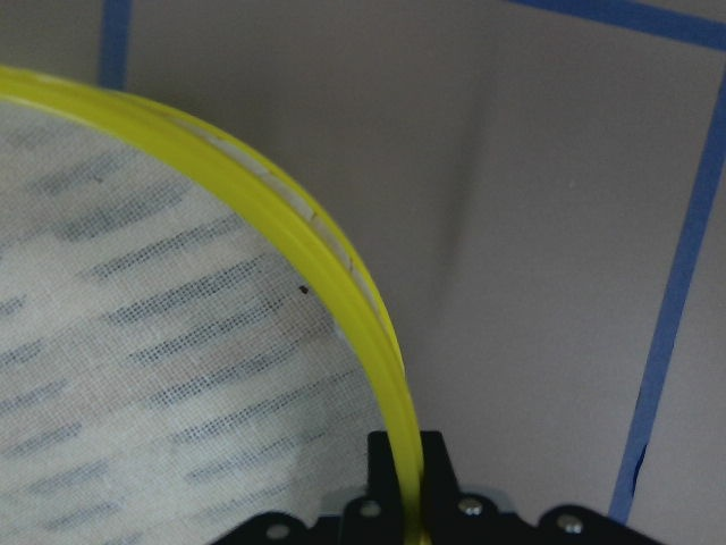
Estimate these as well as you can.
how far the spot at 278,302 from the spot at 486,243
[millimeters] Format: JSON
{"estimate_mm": 95}
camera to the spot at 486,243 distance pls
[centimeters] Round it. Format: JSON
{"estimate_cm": 21}
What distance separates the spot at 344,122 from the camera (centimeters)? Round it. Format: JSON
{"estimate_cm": 20}
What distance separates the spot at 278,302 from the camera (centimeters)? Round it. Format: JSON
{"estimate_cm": 15}
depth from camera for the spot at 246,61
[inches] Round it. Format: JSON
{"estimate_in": 8}
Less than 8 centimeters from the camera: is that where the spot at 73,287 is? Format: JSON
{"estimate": false}
